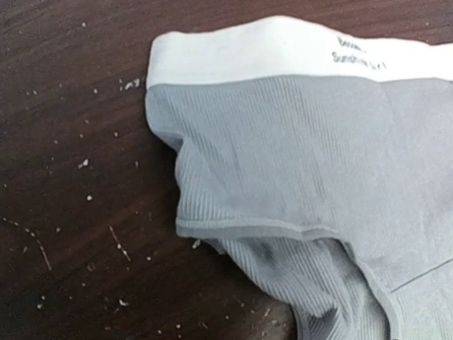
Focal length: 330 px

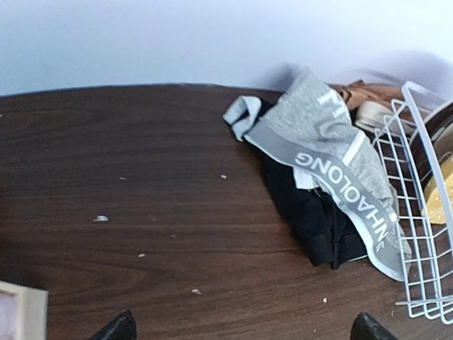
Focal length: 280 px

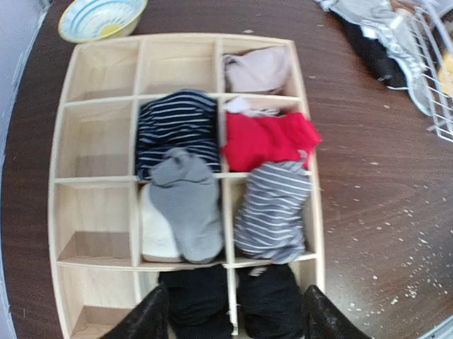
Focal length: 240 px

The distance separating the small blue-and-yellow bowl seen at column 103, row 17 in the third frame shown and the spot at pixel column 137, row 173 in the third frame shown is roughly 9.4 inches.
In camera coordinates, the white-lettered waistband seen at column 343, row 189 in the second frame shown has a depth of 11.4 inches.
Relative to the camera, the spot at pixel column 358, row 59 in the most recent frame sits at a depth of 13.1 inches.
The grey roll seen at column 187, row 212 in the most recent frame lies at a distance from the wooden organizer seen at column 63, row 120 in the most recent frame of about 6.6 inches.
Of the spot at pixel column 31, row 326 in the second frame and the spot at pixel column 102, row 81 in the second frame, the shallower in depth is the spot at pixel column 31, row 326 in the second frame.
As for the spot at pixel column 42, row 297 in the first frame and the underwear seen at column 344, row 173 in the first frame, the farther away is the underwear seen at column 344, row 173 in the first frame.
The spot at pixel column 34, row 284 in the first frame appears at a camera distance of 5.3 inches.
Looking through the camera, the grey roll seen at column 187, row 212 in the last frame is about 7.4 inches away.
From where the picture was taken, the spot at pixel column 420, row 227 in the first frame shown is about 6.8 inches away.
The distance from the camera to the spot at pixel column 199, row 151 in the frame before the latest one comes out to 12.5 inches.
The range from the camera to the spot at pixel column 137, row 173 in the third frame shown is 8.2 inches.
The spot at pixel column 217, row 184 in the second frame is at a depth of 12.0 inches.
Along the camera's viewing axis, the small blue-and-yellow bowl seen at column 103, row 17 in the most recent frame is 9.7 inches out.
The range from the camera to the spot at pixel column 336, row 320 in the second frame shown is 10.2 inches.
